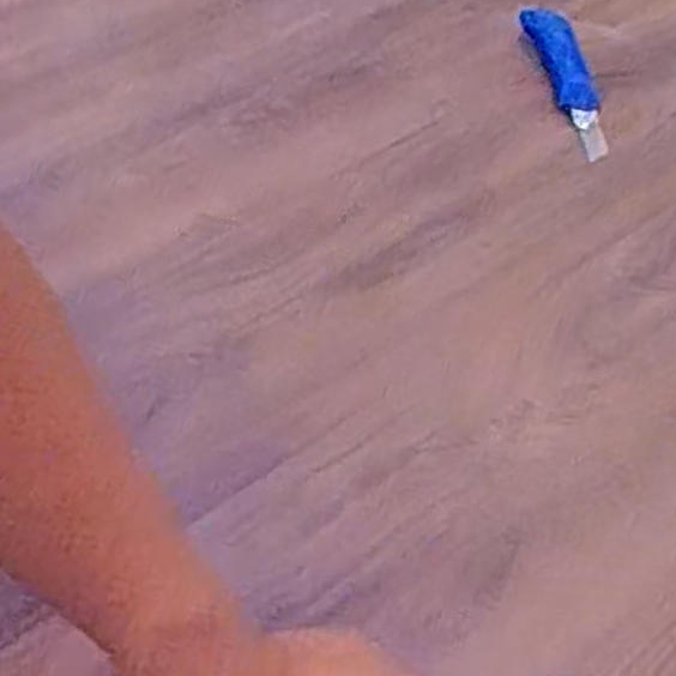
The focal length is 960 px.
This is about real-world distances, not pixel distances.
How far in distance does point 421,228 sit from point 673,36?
0.31 metres

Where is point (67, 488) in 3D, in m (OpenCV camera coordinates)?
(-0.091, 0.051, 0.331)

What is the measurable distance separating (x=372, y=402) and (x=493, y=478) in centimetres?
8.6

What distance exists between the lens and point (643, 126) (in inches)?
28.87

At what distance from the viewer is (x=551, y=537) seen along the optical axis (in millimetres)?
529

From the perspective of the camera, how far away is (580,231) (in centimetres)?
66.9

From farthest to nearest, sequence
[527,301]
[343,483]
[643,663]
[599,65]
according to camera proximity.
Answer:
[599,65] → [527,301] → [343,483] → [643,663]

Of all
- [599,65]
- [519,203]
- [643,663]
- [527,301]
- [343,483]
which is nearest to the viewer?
[643,663]

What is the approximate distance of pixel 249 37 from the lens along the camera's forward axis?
800 mm

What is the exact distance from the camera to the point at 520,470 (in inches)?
21.80

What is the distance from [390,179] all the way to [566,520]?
28.9 centimetres

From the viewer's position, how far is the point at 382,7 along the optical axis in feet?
2.75

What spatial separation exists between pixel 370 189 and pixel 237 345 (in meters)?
0.16

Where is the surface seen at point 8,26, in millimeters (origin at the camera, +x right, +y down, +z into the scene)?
(-290, -275, 843)

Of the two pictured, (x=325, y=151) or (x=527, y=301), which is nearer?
(x=527, y=301)

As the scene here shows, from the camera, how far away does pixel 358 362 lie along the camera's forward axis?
0.60 metres

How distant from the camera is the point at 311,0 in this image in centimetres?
84.7

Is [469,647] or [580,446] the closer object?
[469,647]

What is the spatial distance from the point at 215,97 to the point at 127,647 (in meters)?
0.51

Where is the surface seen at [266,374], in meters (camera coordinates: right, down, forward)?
(-0.044, 0.022, 0.596)

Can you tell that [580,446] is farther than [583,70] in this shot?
No

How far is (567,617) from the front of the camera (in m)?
0.50

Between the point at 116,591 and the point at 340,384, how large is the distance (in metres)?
0.27
